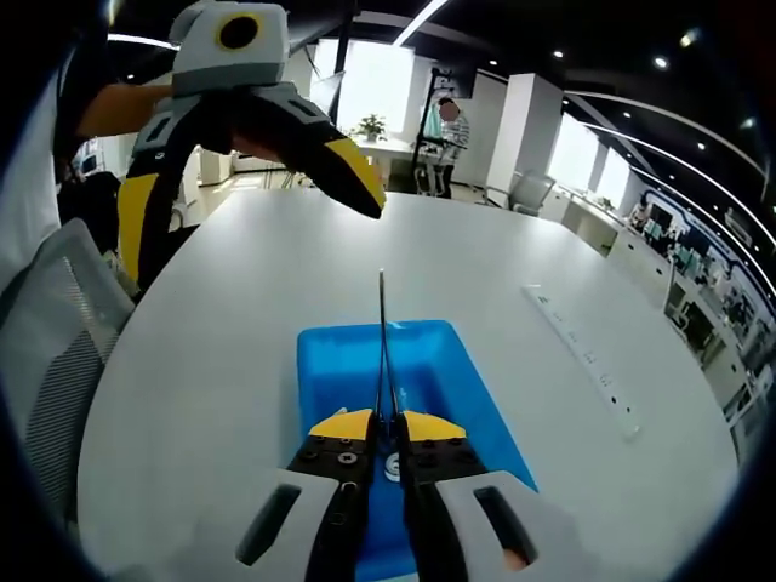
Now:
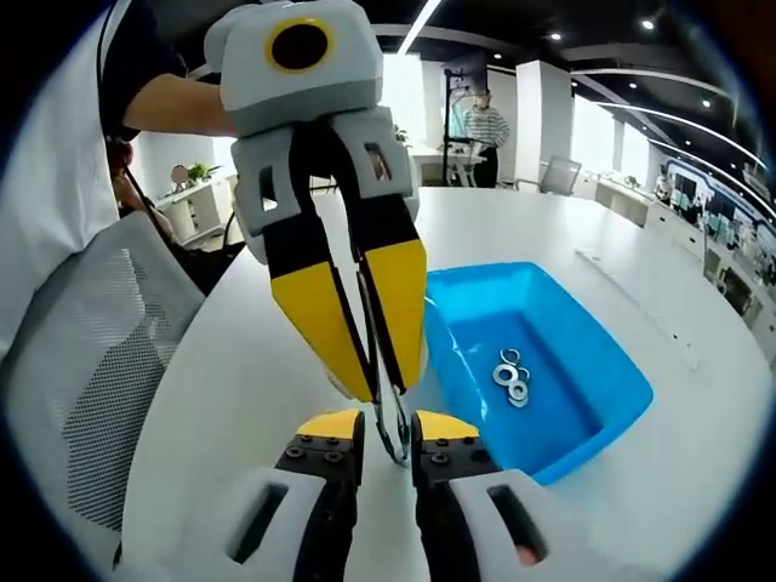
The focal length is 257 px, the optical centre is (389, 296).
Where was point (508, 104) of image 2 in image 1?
[490, 111]
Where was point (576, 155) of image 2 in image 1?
[552, 171]
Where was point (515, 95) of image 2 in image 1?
[502, 103]
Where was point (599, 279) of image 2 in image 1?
[540, 326]
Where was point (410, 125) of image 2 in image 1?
[390, 118]
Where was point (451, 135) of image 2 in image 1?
[426, 134]
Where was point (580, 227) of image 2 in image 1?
[535, 256]
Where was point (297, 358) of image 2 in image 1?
[198, 393]
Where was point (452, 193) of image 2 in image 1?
[405, 202]
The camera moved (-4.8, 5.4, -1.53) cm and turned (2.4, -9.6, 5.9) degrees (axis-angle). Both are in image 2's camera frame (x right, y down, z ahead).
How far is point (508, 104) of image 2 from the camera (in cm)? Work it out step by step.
Same point in image 1: (490, 111)
Lens distortion: too large to triangulate
Estimated depth: about 316.4 cm
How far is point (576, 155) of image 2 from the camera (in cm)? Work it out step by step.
Same point in image 1: (552, 171)
Lens distortion: too large to triangulate
Estimated depth: about 310.6 cm
